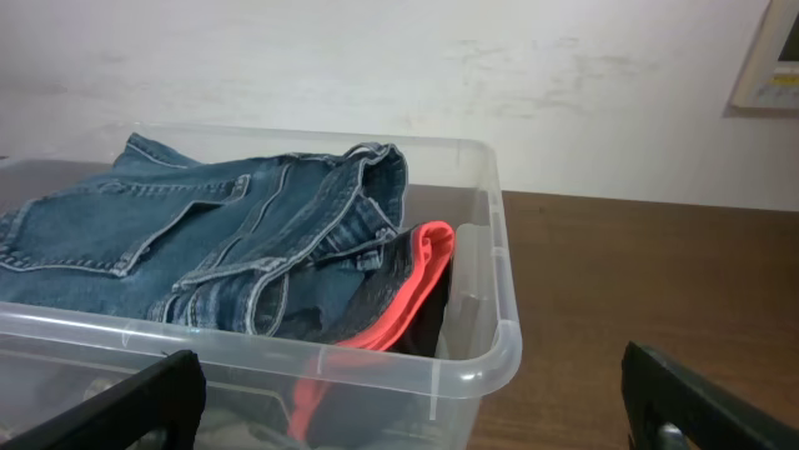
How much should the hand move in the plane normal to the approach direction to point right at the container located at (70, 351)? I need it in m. 0.136 m left, 0.047 m down.
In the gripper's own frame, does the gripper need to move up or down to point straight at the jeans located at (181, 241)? Down.
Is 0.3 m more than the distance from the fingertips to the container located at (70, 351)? yes
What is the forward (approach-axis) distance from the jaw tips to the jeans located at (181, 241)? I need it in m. 0.157 m forward.
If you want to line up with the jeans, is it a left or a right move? Left.
